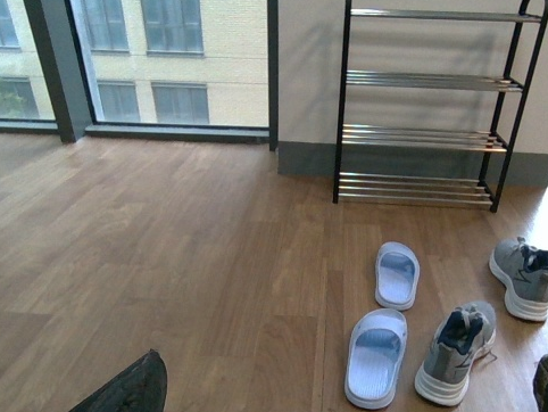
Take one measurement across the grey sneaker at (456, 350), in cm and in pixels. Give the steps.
Physical size: about 7.4 cm
Opposite edges: (433, 339), (474, 359)
Size in the image = sqrt((474 - 433)^2 + (359 - 339)^2) = 46 px
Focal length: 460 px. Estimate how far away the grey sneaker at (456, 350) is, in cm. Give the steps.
Distance from the camera = focal length * physical size / size in the image = 460 * 7.4 / 46 = 74.0 cm
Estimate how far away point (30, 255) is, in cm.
113.5
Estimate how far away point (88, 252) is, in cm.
114.7
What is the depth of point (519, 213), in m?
1.38
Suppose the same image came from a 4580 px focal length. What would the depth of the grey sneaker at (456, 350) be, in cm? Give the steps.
Distance from the camera = focal length * physical size / size in the image = 4580 * 7.4 / 46 = 736.8 cm
